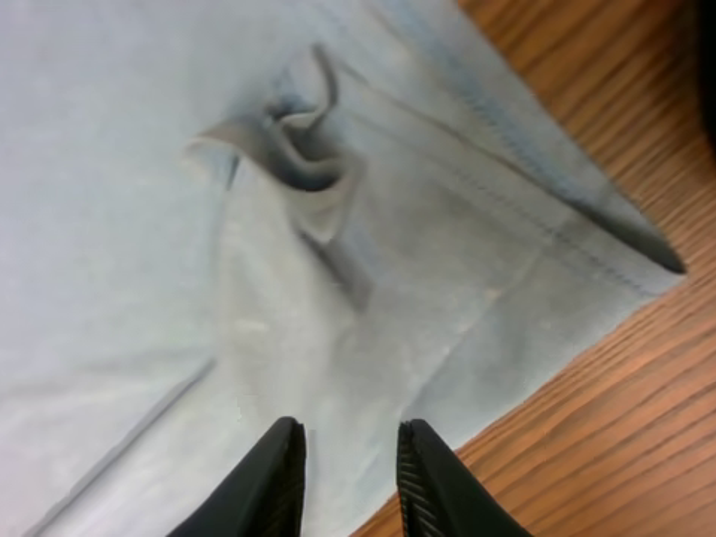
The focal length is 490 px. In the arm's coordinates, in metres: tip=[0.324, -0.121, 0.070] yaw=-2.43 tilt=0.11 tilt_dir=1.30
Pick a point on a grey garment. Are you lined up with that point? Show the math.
Grey garment: pixel (407, 290)
Where the gripper would land: (371, 263)
Error right in the image ~ 0.013 m
Error up in the image ~ -0.010 m
Image right, in the arm's axes = (cos(yaw), sin(yaw)) = (cos(-2.43), sin(-2.43)) = (-0.757, -0.653)
Image up, in the arm's axes = (-sin(yaw), cos(yaw)) = (0.653, -0.757)
Move = error right * image right + error up * image up = 0.013 * (-0.757, -0.653) + (-0.010) * (0.653, -0.757) = (-0.016, -0.001) m
New position = tip + move = (0.324, -0.121) + (-0.016, -0.001) = (0.308, -0.122) m
Length of the move = sqrt((-0.016)**2 + (-0.001)**2) = 0.016 m
Lined up (within 0.02 m)? 0.016 < 0.02, so yes
